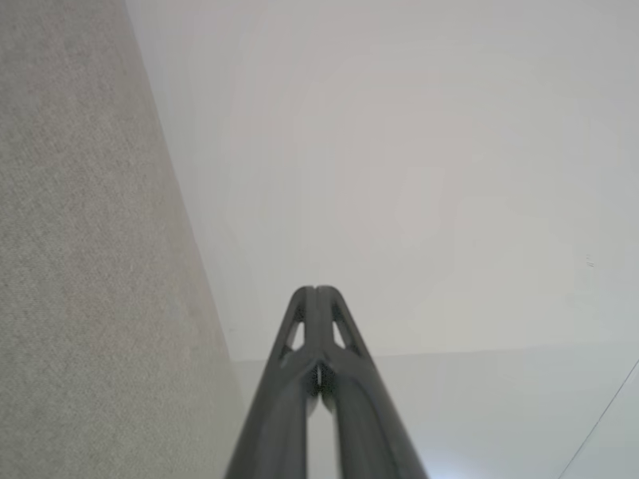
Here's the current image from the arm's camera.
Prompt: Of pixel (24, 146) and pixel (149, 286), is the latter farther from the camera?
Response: Yes

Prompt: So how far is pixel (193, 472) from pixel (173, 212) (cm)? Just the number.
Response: 26.3

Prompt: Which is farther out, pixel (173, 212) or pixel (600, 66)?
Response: pixel (600, 66)

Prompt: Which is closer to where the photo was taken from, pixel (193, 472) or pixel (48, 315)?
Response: pixel (48, 315)

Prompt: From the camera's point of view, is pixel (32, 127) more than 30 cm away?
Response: No

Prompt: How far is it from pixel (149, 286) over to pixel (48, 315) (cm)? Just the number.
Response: 11.7

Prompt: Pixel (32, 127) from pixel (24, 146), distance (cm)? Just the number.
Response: 1.3

